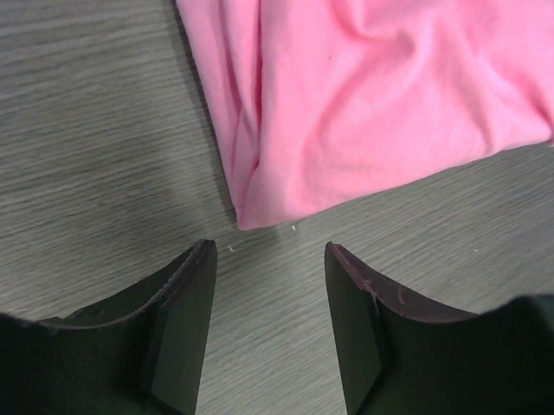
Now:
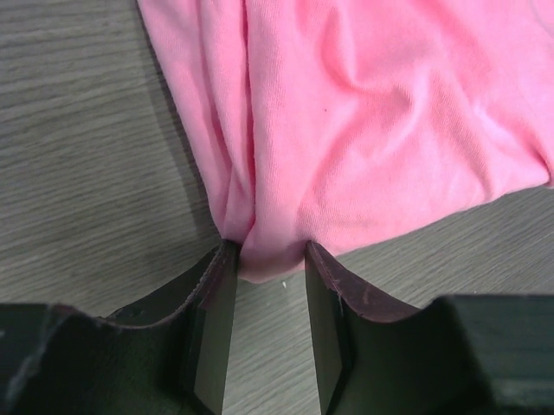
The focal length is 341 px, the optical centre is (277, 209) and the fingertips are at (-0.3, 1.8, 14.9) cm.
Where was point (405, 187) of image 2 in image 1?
[407, 134]
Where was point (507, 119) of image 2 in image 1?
[511, 71]
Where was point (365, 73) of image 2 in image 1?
[372, 20]
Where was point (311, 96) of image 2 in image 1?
[317, 41]
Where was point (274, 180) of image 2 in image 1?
[279, 118]
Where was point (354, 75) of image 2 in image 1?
[361, 22]
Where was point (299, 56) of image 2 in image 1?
[309, 4]
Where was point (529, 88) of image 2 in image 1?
[536, 42]
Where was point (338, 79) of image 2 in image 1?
[346, 26]
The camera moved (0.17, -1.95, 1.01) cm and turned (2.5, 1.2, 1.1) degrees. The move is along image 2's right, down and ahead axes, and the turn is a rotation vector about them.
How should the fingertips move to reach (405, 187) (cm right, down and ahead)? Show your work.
Same point in image 1: (407, 134)
Lens distortion: small
Without the rotation = (407, 134) rotated by (-2.5, -1.2, -1.1) degrees = (397, 148)
Shift in y = 148 - 187 = -39 px
Pixels from centre = 148 - 209 = -61 px
Depth = (focal length * move down - pixels from centre * move ahead) / shift = (341 * (-1.95) - (-61) * 1.01) / (-39) = (-664.95 - (-61.61)) / (-39) = -603.34 / (-39) = 15.5 cm
Right of the camera = (x - centre x) * depth / focal length = (405 - 277) * 15.5 / 341 = 5.8 cm
Down from the camera = (y - centre y) * depth / focal length = (187 - 209) * 15.5 / 341 = -1.0 cm
Offset = (right, down, depth) - fingertips = (5.8, -1.0, 15.5) - (-0.3, 1.8, 14.9) = (6.1, -2.8, 0.6) cm
Between the fingers? no
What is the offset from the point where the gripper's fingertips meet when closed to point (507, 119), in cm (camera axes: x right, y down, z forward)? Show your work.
Same point in image 1: (511, 71)
Lens distortion: small
Without the rotation = (511, 71) rotated by (-2.5, -1.2, -1.1) degrees = (494, 86)
Shift in y = 86 - 119 = -33 px
Pixels from centre = 86 - 209 = -123 px
Depth = (focal length * move down - pixels from centre * move ahead) / shift = (341 * (-1.95) - (-123) * 1.01) / (-33) = (-664.95 - (-124.23)) / (-33) = -540.72 / (-33) = 16.4 cm
Right of the camera: about 11.2 cm
Down from the camera: about -4.4 cm
Offset = (right, down, depth) - fingertips = (11.2, -4.4, 16.4) - (-0.3, 1.8, 14.9) = (11.5, -6.2, 1.5) cm
Between the fingers? no
